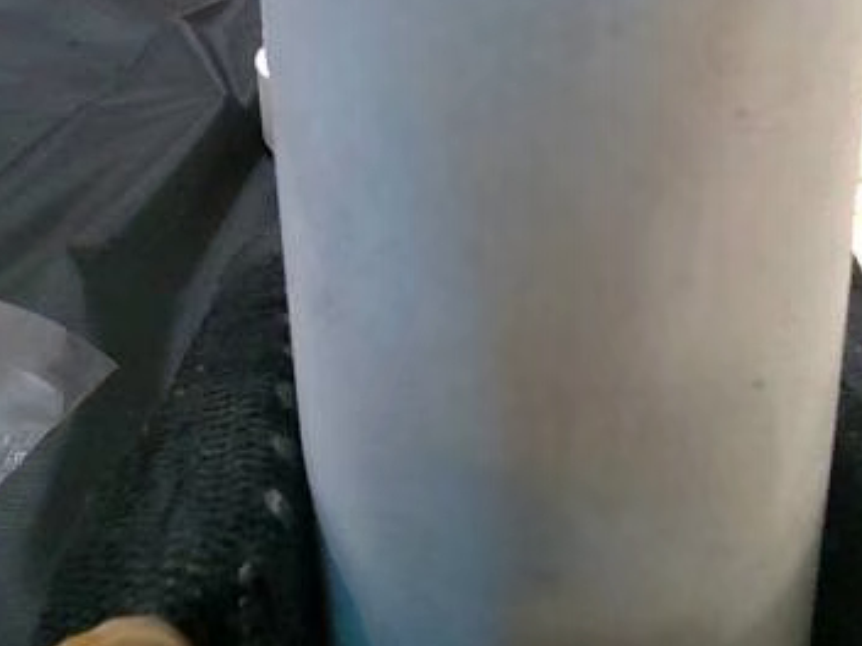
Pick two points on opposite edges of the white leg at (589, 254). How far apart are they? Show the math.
Real size ≈ 3.2 cm
Edge pixels: (287, 254), (848, 254)
Size in the image = 848 - 287 = 561 px
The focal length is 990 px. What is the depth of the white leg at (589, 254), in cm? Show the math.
Depth = focal length × real size / size in the image = 990 × 3.2 / 561 = 5.6 cm
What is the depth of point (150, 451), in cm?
6.2
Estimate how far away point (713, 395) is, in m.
0.053
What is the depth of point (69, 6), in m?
0.423
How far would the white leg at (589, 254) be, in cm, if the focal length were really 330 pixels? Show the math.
Depth = focal length × real size / size in the image = 330 × 3.2 / 561 = 1.9 cm
